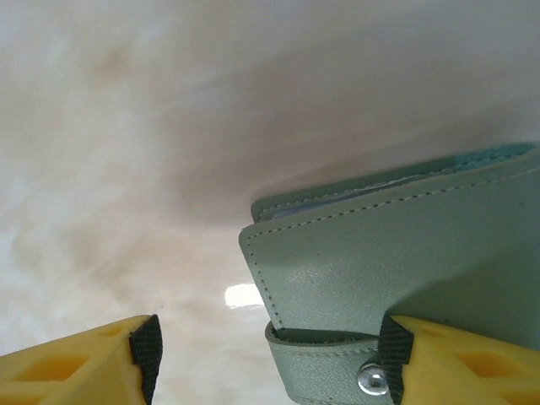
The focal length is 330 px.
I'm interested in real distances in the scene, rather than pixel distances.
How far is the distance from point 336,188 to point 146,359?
2.66 inches

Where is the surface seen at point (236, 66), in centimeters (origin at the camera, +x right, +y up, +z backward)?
(-1.0, 4.0, -9.4)

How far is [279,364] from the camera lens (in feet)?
0.34

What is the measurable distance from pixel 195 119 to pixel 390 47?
0.194 ft

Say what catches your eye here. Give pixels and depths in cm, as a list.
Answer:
- grey-green card holder [396, 253]: 8.1 cm

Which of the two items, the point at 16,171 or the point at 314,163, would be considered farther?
the point at 16,171

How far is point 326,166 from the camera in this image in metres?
0.10

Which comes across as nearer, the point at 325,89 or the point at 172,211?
the point at 325,89

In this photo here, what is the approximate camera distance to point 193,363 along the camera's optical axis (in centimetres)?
14.4

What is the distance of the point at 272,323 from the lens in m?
0.10

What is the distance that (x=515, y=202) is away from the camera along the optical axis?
0.229 ft

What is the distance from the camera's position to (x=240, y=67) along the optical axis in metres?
0.09

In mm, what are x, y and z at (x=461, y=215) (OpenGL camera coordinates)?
(43, -2, -74)

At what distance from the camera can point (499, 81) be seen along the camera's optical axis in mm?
74

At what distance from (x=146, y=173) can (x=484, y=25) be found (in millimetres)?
106

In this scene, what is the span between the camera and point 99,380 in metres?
0.06

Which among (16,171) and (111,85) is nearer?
(111,85)
